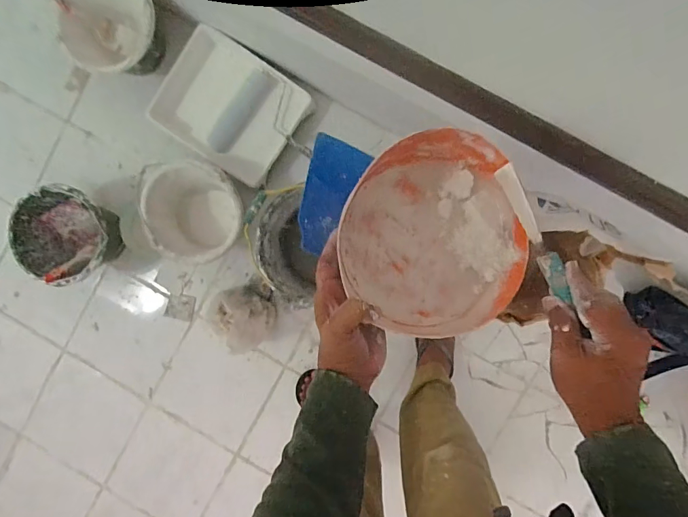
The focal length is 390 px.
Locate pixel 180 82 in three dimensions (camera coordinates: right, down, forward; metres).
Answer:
(-0.424, -0.455, 1.021)

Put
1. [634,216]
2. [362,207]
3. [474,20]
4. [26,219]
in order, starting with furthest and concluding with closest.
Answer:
[26,219] > [634,216] > [474,20] > [362,207]

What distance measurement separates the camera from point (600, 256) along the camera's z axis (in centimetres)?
56.9

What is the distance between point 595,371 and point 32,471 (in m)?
1.596

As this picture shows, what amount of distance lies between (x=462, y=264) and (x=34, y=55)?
51.02 inches

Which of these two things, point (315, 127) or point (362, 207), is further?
point (315, 127)

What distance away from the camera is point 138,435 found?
1164 mm

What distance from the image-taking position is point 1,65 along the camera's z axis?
3.403ft

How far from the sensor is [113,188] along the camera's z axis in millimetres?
1079

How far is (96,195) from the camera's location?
108.1cm

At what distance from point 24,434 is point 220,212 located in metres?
0.928

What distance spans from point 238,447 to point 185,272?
536 millimetres

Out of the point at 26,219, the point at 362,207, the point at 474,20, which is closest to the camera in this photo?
the point at 362,207

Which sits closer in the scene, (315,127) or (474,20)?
(474,20)

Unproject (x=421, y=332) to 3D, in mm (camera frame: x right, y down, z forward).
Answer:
(78, 74, 398)

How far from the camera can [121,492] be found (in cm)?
118.7

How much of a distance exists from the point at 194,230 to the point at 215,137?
0.250 meters

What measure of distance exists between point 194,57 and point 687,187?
3.514ft

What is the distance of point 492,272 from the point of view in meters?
0.440

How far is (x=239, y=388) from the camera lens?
1.145m

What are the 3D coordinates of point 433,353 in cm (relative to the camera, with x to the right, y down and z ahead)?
(22.9, 24.3, 101.0)

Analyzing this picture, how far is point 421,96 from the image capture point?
0.739m

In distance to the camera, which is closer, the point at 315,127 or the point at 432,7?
the point at 432,7
